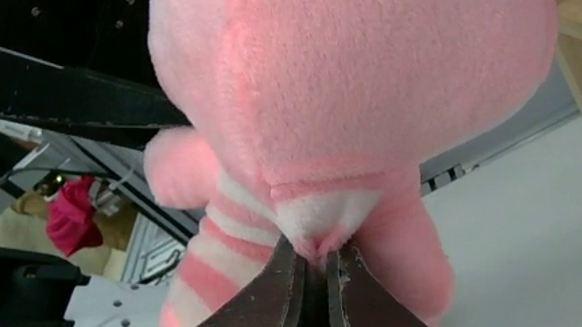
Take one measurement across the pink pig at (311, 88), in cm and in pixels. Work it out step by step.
Physical size ~ 8.7 cm
Edges: (163, 88), (536, 88)
Apparent size = 536 - 163 = 373 px
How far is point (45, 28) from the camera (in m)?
0.175
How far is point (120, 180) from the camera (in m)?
0.705
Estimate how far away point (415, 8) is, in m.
0.109
